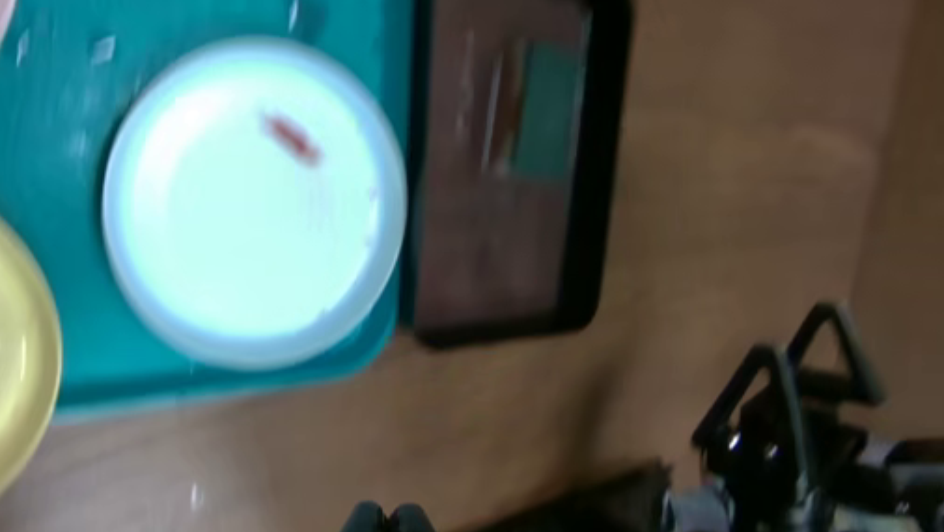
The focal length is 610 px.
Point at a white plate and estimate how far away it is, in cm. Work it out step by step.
Pixel: (254, 191)
Opposite edges: (254, 38), (254, 368)
Size in pixels = 368 - 38 = 330 px
Real size ~ 19.6 cm
Distance from the camera = focal length * real size / size in pixels = 610 * 19.6 / 330 = 36.2 cm
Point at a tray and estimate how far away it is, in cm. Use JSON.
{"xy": [17, 142], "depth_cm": 29.9}
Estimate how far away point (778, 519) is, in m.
0.41
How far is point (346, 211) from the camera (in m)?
0.40
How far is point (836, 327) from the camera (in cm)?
41.8
